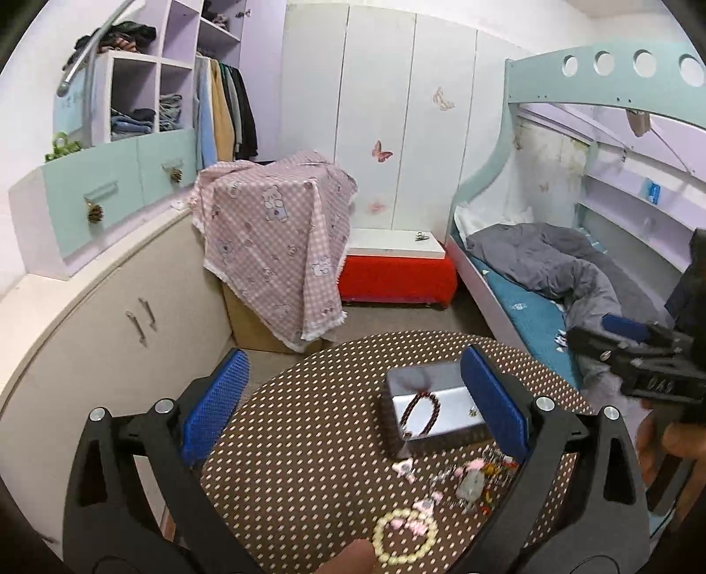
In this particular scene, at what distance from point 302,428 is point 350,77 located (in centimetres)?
161.5

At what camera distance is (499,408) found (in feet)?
0.243

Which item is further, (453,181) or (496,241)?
(453,181)

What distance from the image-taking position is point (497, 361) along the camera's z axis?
38.4 centimetres

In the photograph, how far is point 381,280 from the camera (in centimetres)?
150.1

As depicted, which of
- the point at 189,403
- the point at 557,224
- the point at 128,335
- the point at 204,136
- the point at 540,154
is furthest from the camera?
the point at 557,224

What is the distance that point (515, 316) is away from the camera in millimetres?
944

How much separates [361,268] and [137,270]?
1093 millimetres

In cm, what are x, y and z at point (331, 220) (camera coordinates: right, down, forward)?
(-10.3, -23.2, 118.1)

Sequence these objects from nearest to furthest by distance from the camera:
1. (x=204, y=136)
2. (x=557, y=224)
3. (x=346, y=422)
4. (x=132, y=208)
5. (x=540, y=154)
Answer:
(x=346, y=422) < (x=132, y=208) < (x=204, y=136) < (x=540, y=154) < (x=557, y=224)

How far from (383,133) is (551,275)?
1.176 m

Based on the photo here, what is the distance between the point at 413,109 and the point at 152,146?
4.393 feet

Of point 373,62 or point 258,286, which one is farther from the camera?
point 373,62

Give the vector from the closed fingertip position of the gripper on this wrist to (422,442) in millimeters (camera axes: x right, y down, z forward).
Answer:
(68, 134, 98)

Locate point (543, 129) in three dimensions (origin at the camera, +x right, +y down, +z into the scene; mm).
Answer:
(1284, -980, 1329)

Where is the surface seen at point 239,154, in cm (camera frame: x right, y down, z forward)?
(-57.9, -59.8, 119.9)

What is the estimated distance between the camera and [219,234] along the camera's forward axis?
37.21 inches

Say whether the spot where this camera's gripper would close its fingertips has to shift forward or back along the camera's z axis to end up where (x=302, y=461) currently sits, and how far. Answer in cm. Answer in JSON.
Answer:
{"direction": "forward", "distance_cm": 11.7}

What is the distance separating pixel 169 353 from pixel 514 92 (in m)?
2.103

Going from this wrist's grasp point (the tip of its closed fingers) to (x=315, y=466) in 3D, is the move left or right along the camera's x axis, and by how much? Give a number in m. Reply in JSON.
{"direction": "left", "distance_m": 0.043}

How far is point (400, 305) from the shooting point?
5.472 feet

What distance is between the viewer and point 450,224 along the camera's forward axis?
1684 millimetres

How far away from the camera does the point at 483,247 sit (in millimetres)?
1336

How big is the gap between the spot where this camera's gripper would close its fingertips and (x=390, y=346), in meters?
0.306

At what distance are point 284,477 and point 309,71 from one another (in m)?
1.701

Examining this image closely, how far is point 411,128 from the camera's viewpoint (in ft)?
4.635
